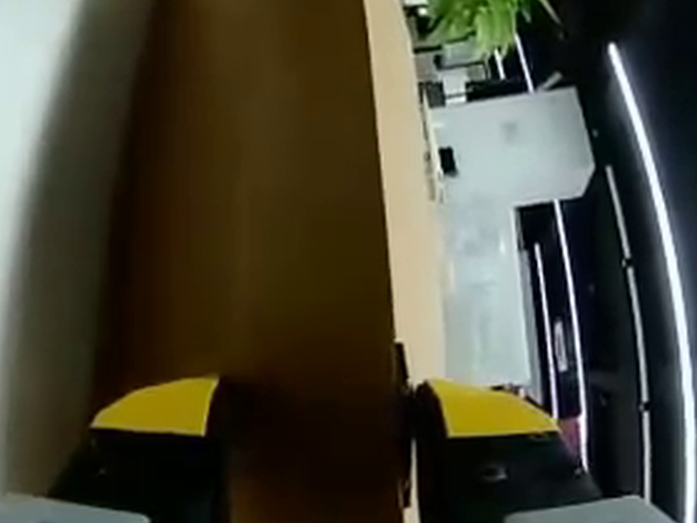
1. Find out if point column 347, row 225 is farther than 2in from the camera
Return a boolean.
True
2. Which is farther from the spot the photo was taken from, point column 474, row 399 or point column 309, row 339? Tell me briefly.
Point column 309, row 339.
3. How far into the scene is the lid at column 265, row 190, counting from the camera? (Unit: inches) Tell me briefly.
Roughly 5.6in from the viewpoint.
4. If I'm looking through this camera, how far away is point column 685, row 88? (Unit: inches) Tell me briefly.
Approximately 120.0in.
5. how far away is point column 446, row 100 from the camera in this shot
(Unit: inches) Tell me briefly.
It's about 229.6in away.
6. Estimate the distance between the camera and point column 521, row 193. (Unit: inches) Tell me briefly.
227.6in, roughly.
7. Please tell me the depth of point column 347, row 305 as seen from the camera. (Unit: inches) Tell me briefly.
About 5.0in from the camera.
